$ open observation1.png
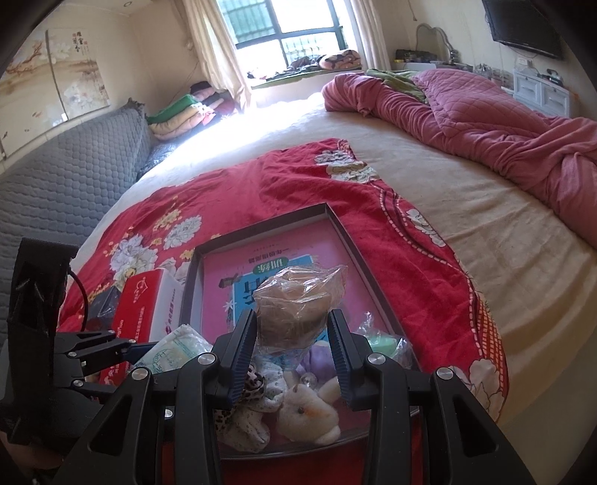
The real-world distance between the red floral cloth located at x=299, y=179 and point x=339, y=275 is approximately 343 mm.
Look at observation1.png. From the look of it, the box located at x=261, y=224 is 350 mm from the camera.
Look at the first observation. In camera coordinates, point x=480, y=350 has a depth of 152 mm.
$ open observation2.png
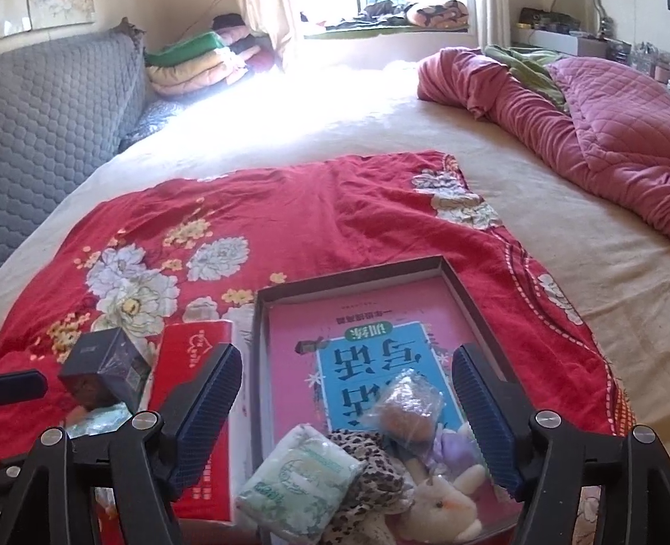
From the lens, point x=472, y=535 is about 174 mm away.
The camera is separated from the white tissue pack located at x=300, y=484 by 185 mm.
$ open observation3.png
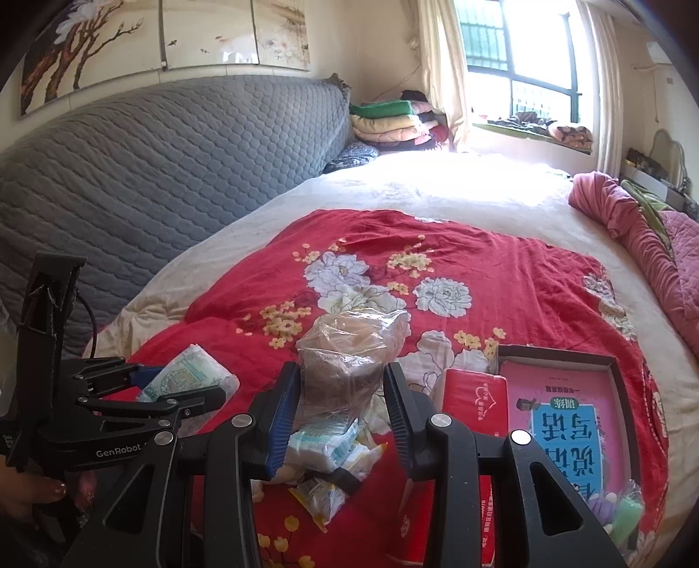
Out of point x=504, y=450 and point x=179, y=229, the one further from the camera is point x=179, y=229.
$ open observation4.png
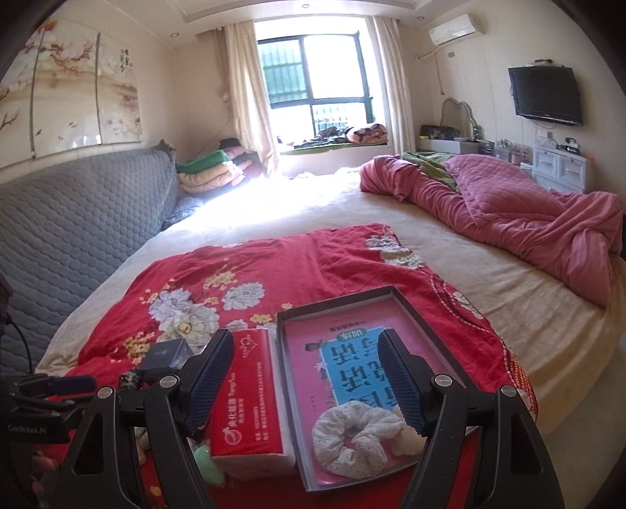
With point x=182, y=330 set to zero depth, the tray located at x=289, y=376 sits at -120 mm.
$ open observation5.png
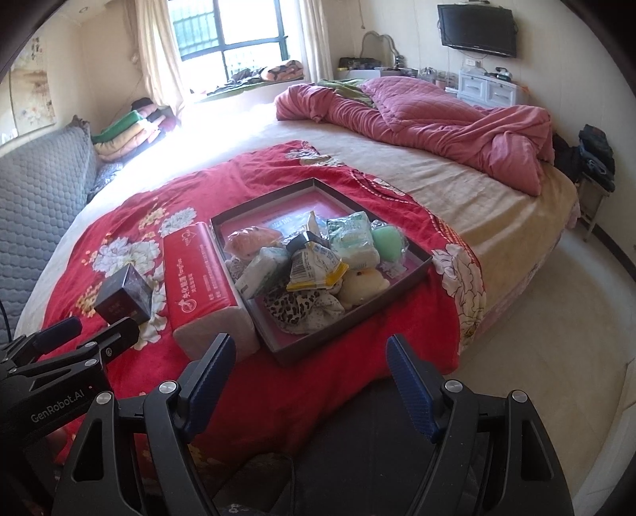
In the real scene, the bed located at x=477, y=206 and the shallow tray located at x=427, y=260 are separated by 258 mm, point to point.
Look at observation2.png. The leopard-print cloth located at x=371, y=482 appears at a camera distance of 203 mm.
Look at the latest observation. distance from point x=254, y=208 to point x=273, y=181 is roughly 134 mm
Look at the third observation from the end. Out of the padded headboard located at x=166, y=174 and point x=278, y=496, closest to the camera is point x=278, y=496.
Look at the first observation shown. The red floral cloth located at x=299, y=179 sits 440 mm from the camera.
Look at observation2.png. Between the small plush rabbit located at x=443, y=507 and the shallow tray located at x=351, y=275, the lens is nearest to the small plush rabbit.
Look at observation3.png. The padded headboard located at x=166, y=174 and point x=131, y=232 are 202 mm apart.
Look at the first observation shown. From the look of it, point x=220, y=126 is 1448 mm from the camera.
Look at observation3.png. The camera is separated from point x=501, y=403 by 199 mm.
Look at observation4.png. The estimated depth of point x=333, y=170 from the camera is 2830 mm.
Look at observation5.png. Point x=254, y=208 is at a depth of 447 mm.
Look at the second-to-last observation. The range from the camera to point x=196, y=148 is 2386 mm.
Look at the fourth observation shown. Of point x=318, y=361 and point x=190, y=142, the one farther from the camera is point x=190, y=142.
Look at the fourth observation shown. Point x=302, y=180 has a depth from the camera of 1764 mm.
